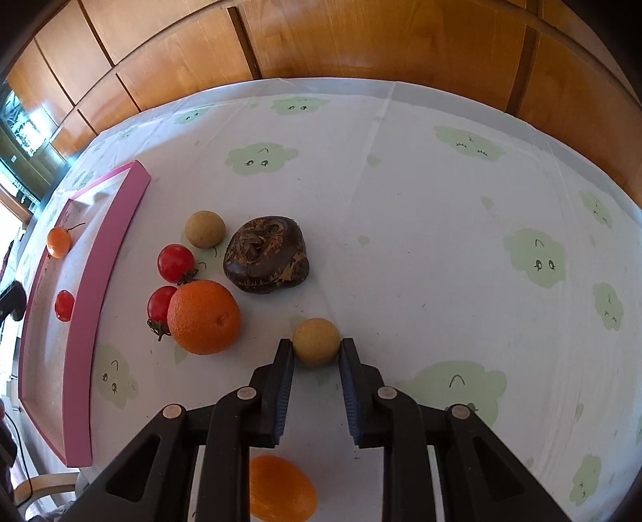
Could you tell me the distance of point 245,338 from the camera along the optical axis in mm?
132

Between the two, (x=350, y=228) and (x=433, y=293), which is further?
(x=350, y=228)

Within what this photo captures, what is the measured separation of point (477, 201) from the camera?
0.145 m

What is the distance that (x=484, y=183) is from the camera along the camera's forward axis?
0.492 feet

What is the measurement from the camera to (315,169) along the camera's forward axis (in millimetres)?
174

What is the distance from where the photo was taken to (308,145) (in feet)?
0.615

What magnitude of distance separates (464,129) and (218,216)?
0.239 metres

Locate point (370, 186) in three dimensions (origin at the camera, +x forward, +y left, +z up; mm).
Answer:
(161, -38, 65)

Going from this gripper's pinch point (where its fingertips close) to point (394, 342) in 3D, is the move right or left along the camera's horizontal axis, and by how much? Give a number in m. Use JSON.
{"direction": "right", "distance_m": 0.039}

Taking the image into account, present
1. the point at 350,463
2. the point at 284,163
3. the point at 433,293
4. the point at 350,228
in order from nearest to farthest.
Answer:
the point at 350,463
the point at 433,293
the point at 350,228
the point at 284,163

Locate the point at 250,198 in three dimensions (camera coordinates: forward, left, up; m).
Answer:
(0.173, 0.049, 0.061)

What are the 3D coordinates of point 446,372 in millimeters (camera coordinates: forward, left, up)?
(109, -68, -48)

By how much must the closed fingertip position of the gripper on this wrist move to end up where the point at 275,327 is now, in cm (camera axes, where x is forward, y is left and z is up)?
(0.3, 2.3, 1.1)

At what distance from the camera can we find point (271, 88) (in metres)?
0.251

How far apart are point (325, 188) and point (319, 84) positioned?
0.630 feet

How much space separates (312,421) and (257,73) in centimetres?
45.7

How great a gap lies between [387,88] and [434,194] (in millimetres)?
175

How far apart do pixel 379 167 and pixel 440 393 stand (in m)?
0.156

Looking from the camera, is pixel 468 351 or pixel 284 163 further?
pixel 284 163

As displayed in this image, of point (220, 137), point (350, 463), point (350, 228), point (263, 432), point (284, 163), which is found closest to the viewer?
point (263, 432)

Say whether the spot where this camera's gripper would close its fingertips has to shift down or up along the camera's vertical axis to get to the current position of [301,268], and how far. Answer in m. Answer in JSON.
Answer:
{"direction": "up", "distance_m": 0.043}

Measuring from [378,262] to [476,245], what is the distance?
69 mm

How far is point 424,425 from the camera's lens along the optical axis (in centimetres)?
6.5

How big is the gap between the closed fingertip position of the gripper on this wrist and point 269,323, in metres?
0.030

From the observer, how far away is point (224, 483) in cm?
4.0

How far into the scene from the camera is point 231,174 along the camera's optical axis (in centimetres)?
18.8

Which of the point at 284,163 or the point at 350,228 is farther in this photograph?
the point at 284,163
